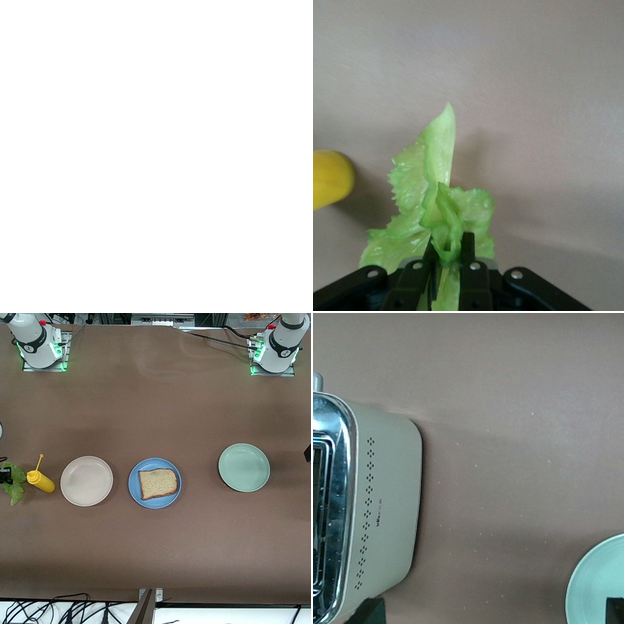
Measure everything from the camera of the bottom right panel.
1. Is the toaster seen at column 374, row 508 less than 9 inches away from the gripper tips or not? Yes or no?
no
